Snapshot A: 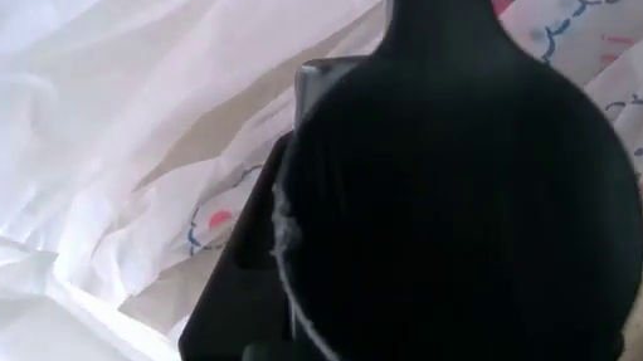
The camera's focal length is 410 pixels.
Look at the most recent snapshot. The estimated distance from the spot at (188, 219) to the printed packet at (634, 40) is 227 mm.
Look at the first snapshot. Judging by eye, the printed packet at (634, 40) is 180 mm from the camera.
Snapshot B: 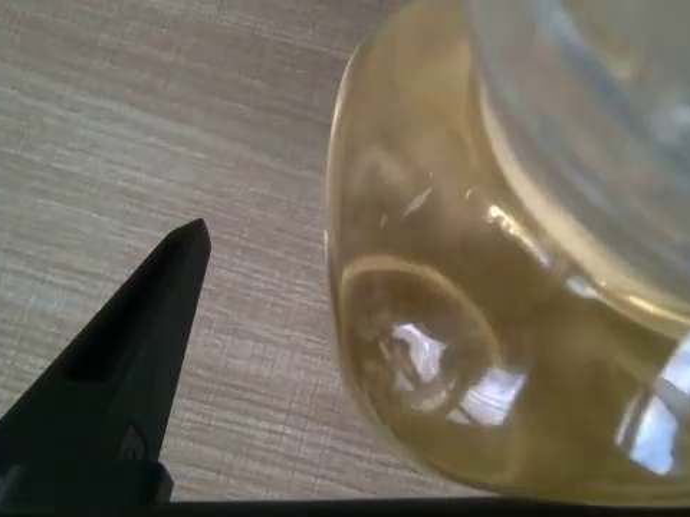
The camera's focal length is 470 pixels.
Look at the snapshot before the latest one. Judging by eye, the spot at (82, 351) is 142 mm from the camera.
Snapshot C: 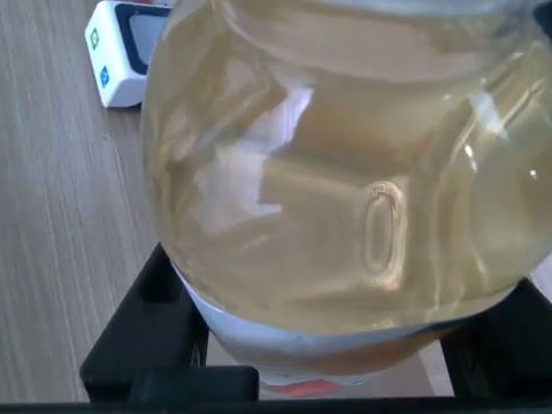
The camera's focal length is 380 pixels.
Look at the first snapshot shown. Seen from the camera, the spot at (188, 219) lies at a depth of 210 mm.
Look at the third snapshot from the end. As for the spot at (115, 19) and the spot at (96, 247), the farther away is the spot at (96, 247).
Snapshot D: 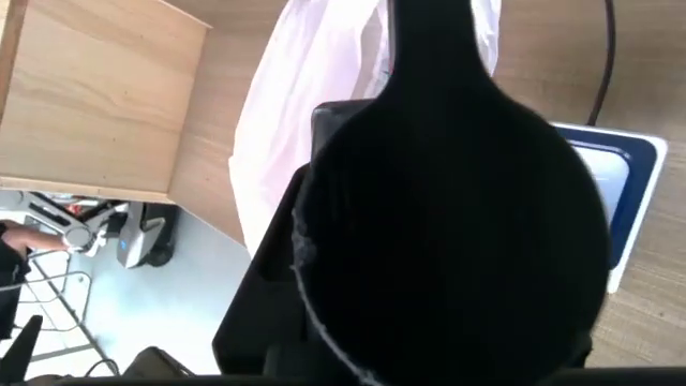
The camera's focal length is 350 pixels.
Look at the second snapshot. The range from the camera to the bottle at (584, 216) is 222 mm.
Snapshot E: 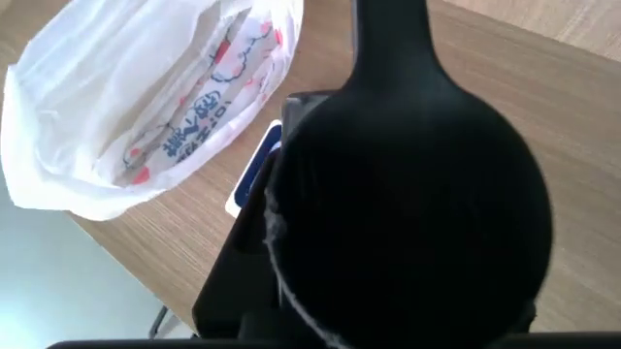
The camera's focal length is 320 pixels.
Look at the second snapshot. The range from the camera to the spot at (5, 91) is 212 mm.
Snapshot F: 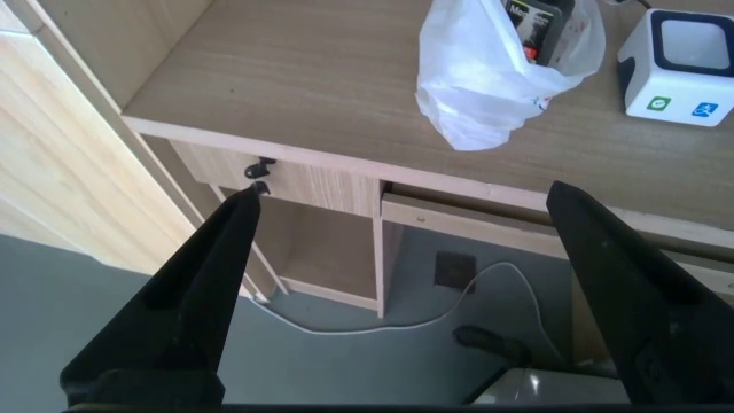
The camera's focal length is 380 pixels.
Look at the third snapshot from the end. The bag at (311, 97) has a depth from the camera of 388 mm.
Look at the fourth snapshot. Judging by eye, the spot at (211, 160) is 599 mm from the camera.
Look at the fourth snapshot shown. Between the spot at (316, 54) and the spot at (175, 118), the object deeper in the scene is the spot at (175, 118).
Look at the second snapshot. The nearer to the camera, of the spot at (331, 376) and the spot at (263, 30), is the spot at (331, 376).
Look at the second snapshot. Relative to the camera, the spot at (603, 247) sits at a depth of 219 mm.
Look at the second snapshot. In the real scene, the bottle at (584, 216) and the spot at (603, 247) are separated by 17 mm, point to point.
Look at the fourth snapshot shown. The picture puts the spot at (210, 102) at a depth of 627 mm.
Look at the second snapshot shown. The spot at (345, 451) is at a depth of 191 mm.
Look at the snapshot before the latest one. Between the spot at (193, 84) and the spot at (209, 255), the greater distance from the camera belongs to the spot at (193, 84).
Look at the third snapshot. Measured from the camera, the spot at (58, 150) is 356 mm away.
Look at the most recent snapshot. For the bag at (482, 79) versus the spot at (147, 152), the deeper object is the spot at (147, 152).
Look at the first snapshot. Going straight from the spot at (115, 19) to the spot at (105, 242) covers 99 mm.
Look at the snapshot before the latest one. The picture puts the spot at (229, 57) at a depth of 428 mm.
